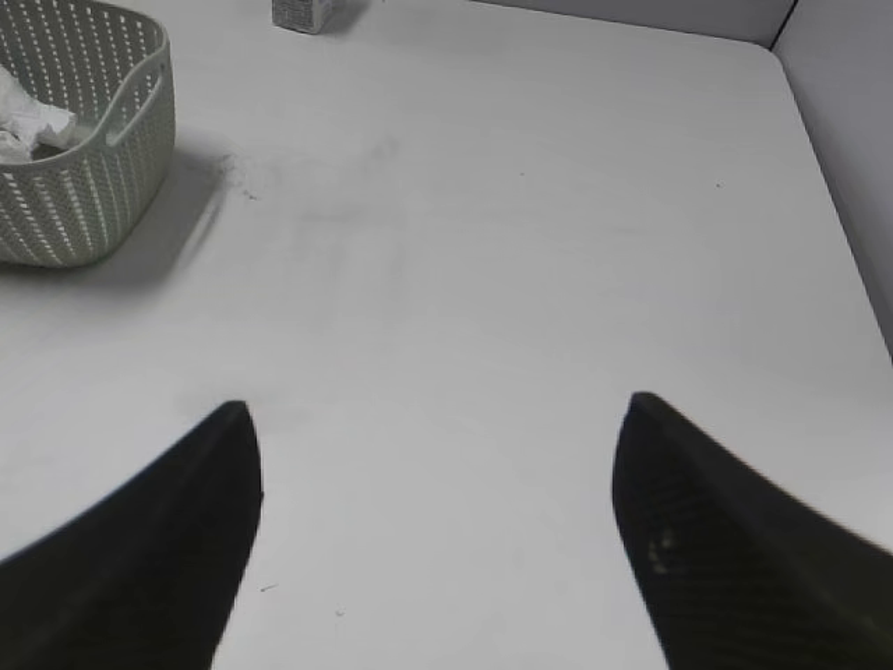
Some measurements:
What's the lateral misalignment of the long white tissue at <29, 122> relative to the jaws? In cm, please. Left by 26.0 cm
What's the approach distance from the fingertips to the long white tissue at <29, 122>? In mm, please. Approx. 364 mm
